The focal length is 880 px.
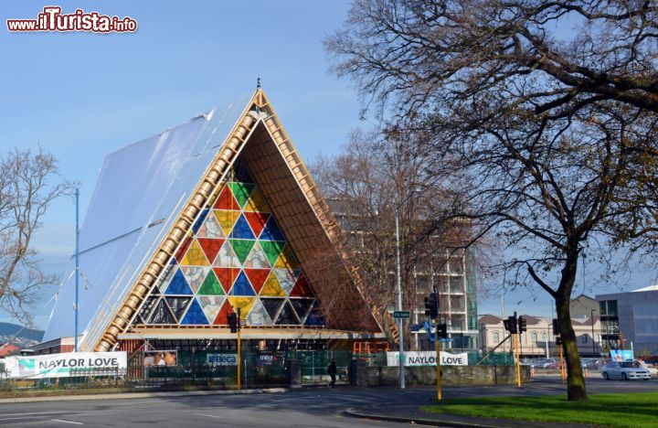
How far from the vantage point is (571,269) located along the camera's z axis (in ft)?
93.1

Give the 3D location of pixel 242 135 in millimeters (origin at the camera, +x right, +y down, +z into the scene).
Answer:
(-4988, -4513, 51000)

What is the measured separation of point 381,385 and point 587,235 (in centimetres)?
2409

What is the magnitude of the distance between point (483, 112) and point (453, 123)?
0.74 metres

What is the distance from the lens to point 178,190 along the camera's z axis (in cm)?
5191

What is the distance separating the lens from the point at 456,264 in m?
44.2

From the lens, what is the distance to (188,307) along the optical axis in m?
53.1

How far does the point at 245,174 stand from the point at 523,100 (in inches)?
1482

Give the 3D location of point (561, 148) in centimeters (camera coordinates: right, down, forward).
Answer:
(616, -173, 2341)

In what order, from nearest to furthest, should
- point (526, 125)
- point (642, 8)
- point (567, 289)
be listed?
point (642, 8) → point (526, 125) → point (567, 289)

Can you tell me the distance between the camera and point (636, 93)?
19.5m

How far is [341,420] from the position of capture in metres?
25.3

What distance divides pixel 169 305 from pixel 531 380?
874 inches

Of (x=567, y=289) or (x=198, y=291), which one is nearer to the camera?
(x=567, y=289)

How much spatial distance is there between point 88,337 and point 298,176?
14808mm

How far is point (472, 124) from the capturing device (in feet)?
66.3

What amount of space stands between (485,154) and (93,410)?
15.2 m

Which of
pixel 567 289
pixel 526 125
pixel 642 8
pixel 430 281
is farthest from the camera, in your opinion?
pixel 430 281

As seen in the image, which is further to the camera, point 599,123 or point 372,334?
point 372,334

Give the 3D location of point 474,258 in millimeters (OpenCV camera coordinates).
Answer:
(7438, 2262, 45062)

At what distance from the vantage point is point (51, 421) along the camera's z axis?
23.4 m

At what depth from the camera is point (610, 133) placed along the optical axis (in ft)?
80.5
